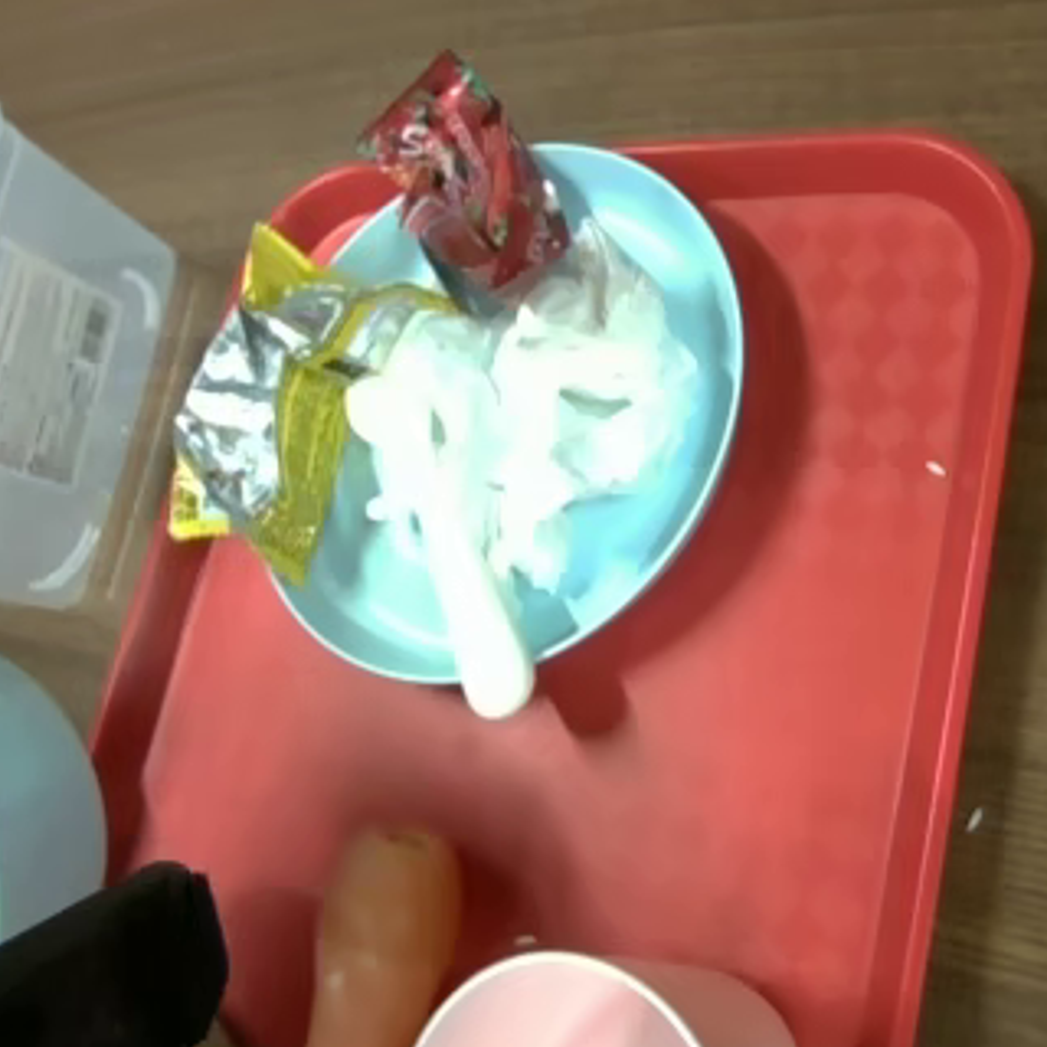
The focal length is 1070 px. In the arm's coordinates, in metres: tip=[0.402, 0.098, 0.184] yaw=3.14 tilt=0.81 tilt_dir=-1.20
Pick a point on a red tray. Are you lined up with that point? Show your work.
Red tray: at (695, 816)
Spot straight below the gripper: (958, 891)
Gap right in the image ≈ -0.070 m
Gap up in the image ≈ 0.020 m
Image right, in the arm's axes = (cos(yaw), sin(yaw)) = (cos(3.14), sin(3.14)) = (-1.000, 0.002)
Image up, in the arm's axes = (-sin(yaw), cos(yaw)) = (-0.002, -1.000)
Move = gap right × image right + gap up × image up = -0.070 × (-1.000, 0.002) + 0.020 × (-0.002, -1.000) = (0.070, -0.020) m
New position = tip + move = (0.402, 0.098) + (0.070, -0.020) = (0.472, 0.078) m
Length of the move = √(0.070² + (-0.020)²) = 0.073 m
Lined up (within 0.02 m)? 0.073 ≥ 0.02, so no
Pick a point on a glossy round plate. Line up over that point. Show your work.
Glossy round plate: at (368, 610)
Spot straight below the gripper: (958, 891)
Gap right in the image ≈ -0.186 m
Gap up in the image ≈ 0.088 m
Image right, in the arm's axes = (cos(yaw), sin(yaw)) = (cos(3.14), sin(3.14)) = (-1.000, 0.002)
Image up, in the arm's axes = (-sin(yaw), cos(yaw)) = (-0.002, -1.000)
Move = gap right × image right + gap up × image up = -0.186 × (-1.000, 0.002) + 0.088 × (-0.002, -1.000) = (0.186, -0.088) m
New position = tip + move = (0.402, 0.098) + (0.186, -0.088) = (0.588, 0.010) m
Length of the move = √(0.186² + (-0.088)²) = 0.206 m
Already lined up (within 0.02 m)? 0.206 ≥ 0.02, so no
